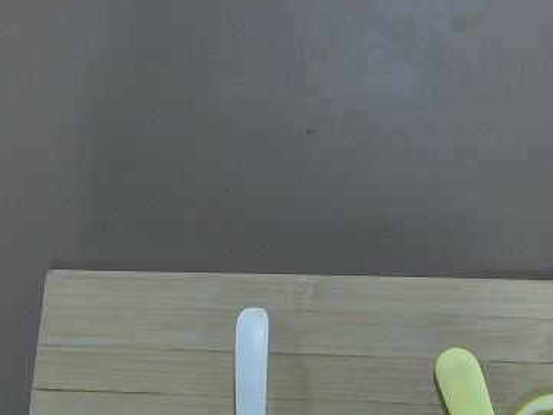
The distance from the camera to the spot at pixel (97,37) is 443 millimeters.
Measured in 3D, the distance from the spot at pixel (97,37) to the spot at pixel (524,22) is 263 millimeters.
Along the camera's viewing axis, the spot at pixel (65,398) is 377 millimeters out.
